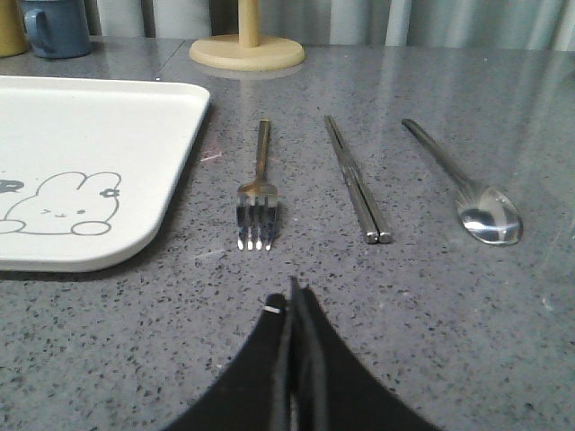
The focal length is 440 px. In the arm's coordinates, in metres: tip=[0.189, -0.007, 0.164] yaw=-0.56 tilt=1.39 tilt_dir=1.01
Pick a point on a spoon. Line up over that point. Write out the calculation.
Spoon: at (488, 215)
Going straight down, the gripper lands: below the picture
Gap right in the picture ≈ 0.118 m
Gap up in the picture ≈ 0.145 m
Picture right, in the arm's axes = (cos(yaw), sin(yaw)) = (cos(-0.56), sin(-0.56)) = (0.847, -0.531)
Picture up, in the arm's axes = (-sin(yaw), cos(yaw)) = (0.531, 0.847)
Move = gap right * picture right + gap up * picture up = 0.118 * (0.847, -0.531) + 0.145 * (0.531, 0.847) = (0.177, 0.060) m
New position = tip + move = (0.189, -0.007) + (0.177, 0.060) = (0.366, 0.053) m
Length of the move = sqrt(0.177^2 + 0.060^2) = 0.187 m
Lined up before moving (within 0.02 m)? 0.187 >= 0.02, so no
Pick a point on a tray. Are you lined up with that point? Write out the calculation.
Tray: at (94, 150)
Going straight down, the gripper lands: below the picture
Gap right in the picture ≈ -0.144 m
Gap up in the picture ≈ 0.216 m
Picture right, in the arm's axes = (cos(yaw), sin(yaw)) = (cos(-0.56), sin(-0.56)) = (0.847, -0.531)
Picture up, in the arm's axes = (-sin(yaw), cos(yaw)) = (0.531, 0.847)
Move = gap right * picture right + gap up * picture up = -0.144 * (0.847, -0.531) + 0.216 * (0.531, 0.847) = (-0.007, 0.259) m
New position = tip + move = (0.189, -0.007) + (-0.007, 0.259) = (0.182, 0.252) m
Length of the move = sqrt((-0.007)^2 + 0.259^2) = 0.259 m
Lined up (within 0.02 m)? 0.259 >= 0.02, so no
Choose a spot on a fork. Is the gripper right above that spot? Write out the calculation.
Fork: at (256, 210)
Going straight down, the gripper lands: below the picture
Gap right in the picture ≈ -0.021 m
Gap up in the picture ≈ 0.135 m
Picture right, in the arm's axes = (cos(yaw), sin(yaw)) = (cos(-0.56), sin(-0.56)) = (0.847, -0.531)
Picture up, in the arm's axes = (-sin(yaw), cos(yaw)) = (0.531, 0.847)
Move = gap right * picture right + gap up * picture up = -0.021 * (0.847, -0.531) + 0.135 * (0.531, 0.847) = (0.054, 0.125) m
New position = tip + move = (0.189, -0.007) + (0.054, 0.125) = (0.243, 0.118) m
Length of the move = sqrt(0.054^2 + 0.125^2) = 0.136 m
Lined up (within 0.02 m)? 0.136 >= 0.02, so no
